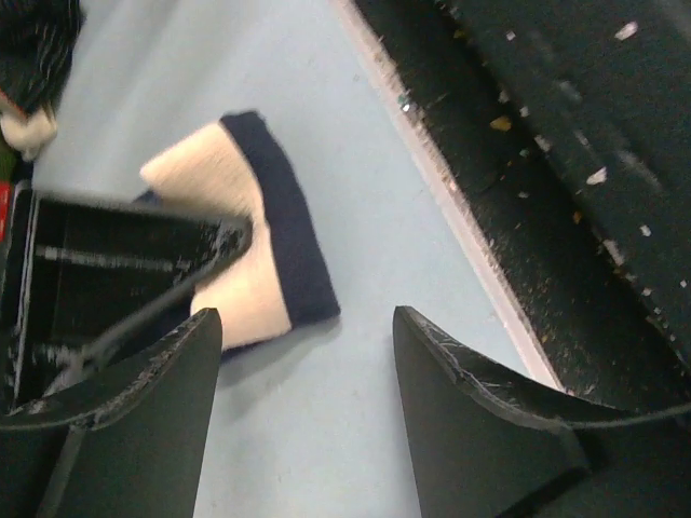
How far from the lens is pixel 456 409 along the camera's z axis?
8.5 cm

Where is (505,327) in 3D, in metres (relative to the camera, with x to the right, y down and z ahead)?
(0.048, 0.021, 0.144)

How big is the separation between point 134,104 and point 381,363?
213 millimetres

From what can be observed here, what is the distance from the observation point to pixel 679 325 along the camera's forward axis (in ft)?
0.391

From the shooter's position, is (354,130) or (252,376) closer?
(354,130)

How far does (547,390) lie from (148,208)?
14.9 cm

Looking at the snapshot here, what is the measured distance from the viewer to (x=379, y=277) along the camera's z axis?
0.553ft

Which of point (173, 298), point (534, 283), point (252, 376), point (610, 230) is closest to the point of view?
point (610, 230)

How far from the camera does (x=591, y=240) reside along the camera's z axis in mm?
147

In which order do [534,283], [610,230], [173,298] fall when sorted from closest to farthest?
[610,230]
[534,283]
[173,298]

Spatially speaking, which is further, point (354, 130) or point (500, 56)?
point (354, 130)

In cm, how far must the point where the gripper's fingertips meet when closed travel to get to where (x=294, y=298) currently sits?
2.2

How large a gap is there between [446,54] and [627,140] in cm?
7.7

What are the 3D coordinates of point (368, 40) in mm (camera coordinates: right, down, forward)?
(9, -92, 195)

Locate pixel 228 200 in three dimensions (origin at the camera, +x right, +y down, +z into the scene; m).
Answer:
(-0.047, -0.023, 0.181)

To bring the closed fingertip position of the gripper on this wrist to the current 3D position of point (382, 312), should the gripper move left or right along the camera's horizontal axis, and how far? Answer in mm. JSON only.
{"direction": "right", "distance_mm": 26}

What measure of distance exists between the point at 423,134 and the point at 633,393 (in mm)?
109

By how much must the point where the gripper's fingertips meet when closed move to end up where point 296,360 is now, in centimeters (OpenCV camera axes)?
(-0.7, 2.2, 3.9)

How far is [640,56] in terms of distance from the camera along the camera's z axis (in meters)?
0.126

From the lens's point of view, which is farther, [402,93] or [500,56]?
[402,93]

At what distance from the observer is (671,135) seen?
0.121 m

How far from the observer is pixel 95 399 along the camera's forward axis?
7.3cm

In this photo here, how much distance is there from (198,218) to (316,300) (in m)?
0.057

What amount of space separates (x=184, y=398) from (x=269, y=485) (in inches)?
4.43

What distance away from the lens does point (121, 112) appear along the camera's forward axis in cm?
27.3

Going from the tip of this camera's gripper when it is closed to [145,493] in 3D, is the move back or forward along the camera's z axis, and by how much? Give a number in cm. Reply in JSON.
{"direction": "back", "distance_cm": 7.1}

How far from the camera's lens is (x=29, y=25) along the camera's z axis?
0.980 ft
